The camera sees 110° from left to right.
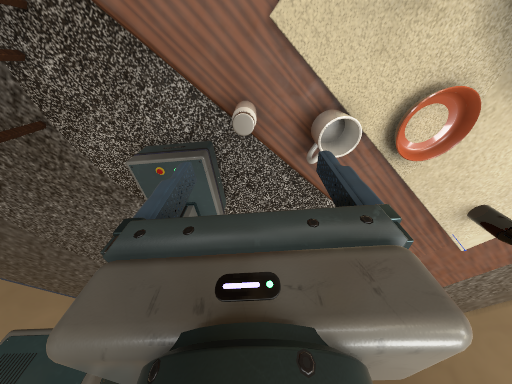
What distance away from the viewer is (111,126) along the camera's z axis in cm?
111.3

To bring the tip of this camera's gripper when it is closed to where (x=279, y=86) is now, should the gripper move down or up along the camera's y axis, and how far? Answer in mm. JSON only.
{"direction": "up", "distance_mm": 172}

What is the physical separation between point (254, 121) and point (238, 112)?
29 mm

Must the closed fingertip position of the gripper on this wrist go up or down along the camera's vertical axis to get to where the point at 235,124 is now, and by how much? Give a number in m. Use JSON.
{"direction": "up", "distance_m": 0.084}

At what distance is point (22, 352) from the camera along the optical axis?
1.358 ft

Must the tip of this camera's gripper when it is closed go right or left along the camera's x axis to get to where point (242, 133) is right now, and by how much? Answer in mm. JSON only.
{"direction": "left", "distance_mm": 21}

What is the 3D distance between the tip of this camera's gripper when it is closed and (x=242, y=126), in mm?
149

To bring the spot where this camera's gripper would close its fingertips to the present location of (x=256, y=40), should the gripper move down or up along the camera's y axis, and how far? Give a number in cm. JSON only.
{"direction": "up", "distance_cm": 22.4}

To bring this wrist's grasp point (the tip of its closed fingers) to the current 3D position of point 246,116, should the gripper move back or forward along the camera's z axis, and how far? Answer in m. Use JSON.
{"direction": "forward", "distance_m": 0.115}

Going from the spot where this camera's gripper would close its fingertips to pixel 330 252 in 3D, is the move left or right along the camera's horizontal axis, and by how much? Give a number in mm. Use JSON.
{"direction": "right", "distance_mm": 26}

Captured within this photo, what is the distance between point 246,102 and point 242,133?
77 mm

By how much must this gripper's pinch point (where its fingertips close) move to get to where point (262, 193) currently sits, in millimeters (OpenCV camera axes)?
(53, 35, 1262)

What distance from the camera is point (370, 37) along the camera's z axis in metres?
0.284

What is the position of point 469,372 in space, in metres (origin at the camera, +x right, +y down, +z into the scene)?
(3.003, 2.539, 2.524)

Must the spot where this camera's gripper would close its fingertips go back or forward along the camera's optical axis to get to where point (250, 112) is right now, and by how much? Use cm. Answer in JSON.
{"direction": "forward", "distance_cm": 13.3}

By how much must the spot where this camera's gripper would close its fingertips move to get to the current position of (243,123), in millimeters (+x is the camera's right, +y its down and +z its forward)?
(-19, -85, 121)

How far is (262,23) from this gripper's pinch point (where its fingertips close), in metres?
0.269

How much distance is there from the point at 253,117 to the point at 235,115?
1.17 inches

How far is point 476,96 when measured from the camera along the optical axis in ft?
1.023

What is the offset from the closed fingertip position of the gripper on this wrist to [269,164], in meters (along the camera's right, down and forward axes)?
(0.097, -0.172, 1.111)
